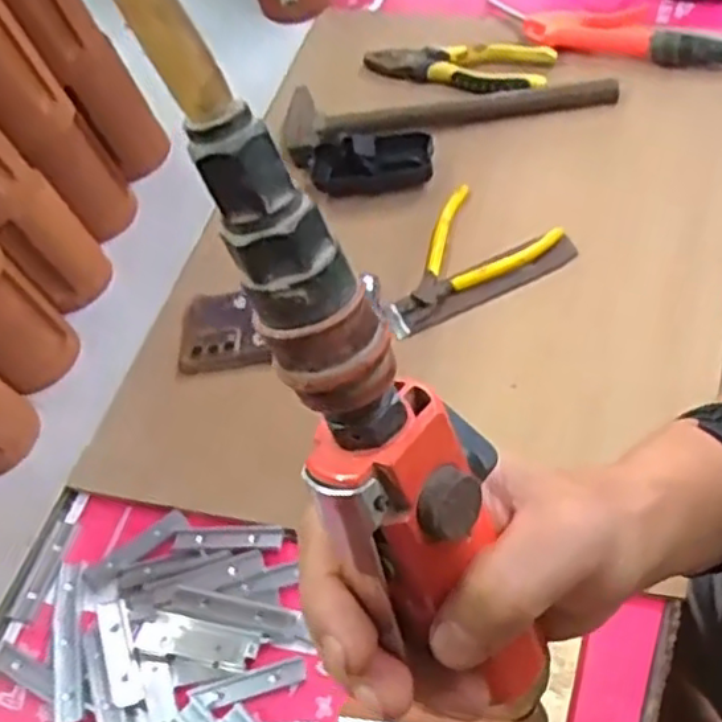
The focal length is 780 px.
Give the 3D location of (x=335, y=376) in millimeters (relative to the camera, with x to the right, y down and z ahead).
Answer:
(-3, 5, 183)

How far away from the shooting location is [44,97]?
0.721 m

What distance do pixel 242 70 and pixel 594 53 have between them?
34.8 centimetres

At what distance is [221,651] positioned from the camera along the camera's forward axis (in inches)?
21.20

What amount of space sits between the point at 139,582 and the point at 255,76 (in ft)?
1.745

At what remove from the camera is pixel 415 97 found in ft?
2.622

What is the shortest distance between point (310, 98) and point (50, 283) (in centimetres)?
28.2

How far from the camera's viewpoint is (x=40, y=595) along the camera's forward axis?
613 millimetres

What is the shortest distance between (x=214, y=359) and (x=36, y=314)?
12.9cm

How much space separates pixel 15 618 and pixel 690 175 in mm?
637

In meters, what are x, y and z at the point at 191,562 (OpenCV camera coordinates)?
(-0.114, 0.150, 0.589)

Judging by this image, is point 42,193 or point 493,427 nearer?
point 493,427

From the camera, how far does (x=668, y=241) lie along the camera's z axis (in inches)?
25.45

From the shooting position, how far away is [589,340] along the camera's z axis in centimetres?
61.8

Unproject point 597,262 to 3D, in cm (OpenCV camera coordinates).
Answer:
(20.3, -8.1, 65.6)

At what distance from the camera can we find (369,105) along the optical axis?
2.658ft

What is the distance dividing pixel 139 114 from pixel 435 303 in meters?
0.342

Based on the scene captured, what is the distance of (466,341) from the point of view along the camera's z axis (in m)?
0.626

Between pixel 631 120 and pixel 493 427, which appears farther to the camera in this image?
pixel 631 120

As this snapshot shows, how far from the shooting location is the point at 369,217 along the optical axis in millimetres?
748
